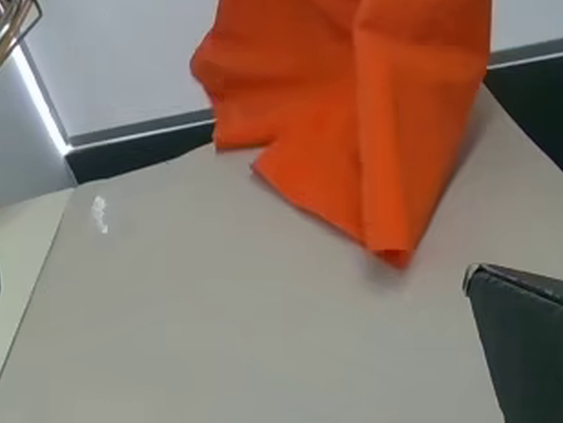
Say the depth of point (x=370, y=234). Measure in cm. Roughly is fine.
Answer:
From where the picture was taken, point (x=370, y=234) is about 46 cm away.
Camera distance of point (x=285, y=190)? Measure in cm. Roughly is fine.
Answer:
The camera sees point (x=285, y=190) at a depth of 57 cm.
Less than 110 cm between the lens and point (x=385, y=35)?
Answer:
Yep
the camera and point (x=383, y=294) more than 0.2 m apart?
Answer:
Yep
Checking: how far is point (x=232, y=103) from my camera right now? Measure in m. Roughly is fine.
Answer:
From where the picture was taken, point (x=232, y=103) is about 0.67 m away.
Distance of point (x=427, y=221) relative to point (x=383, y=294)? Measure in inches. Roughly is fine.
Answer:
The distance separating point (x=383, y=294) and point (x=427, y=221) is roughly 3 in.
